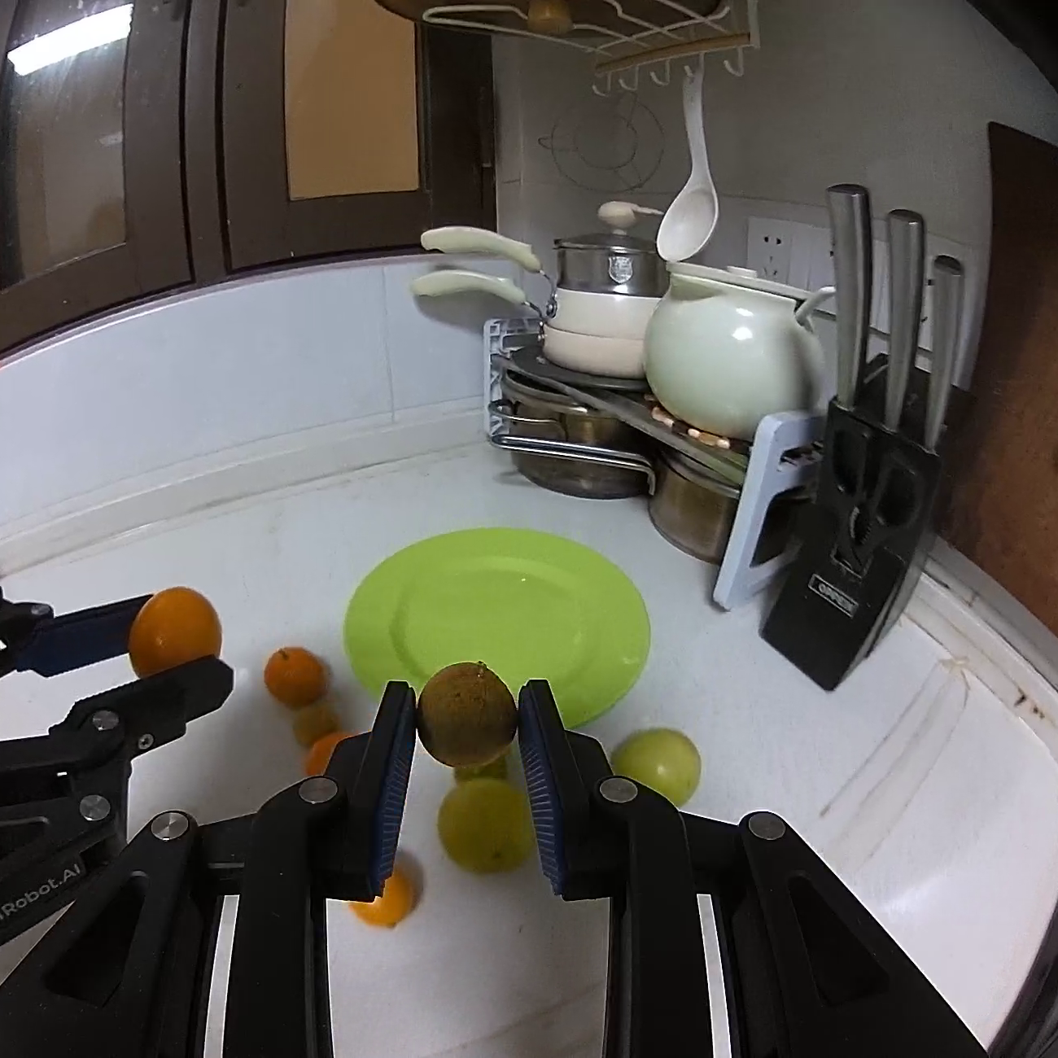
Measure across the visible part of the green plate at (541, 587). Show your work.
Real span ≈ 22.4 cm
Opposite edges: (349, 599), (651, 642)
Apparent span = sqrt((651 - 349)^2 + (642 - 599)^2) = 305 px
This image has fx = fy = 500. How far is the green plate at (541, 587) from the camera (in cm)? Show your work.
Distance = focal length * real span / apparent span = 500 * 22.4 / 305 = 36.7 cm
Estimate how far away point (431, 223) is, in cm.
54.6
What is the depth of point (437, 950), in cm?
18.7
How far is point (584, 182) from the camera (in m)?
0.469
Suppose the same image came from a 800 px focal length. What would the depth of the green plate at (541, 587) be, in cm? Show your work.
Distance = focal length * real span / apparent span = 800 * 22.4 / 305 = 58.8 cm
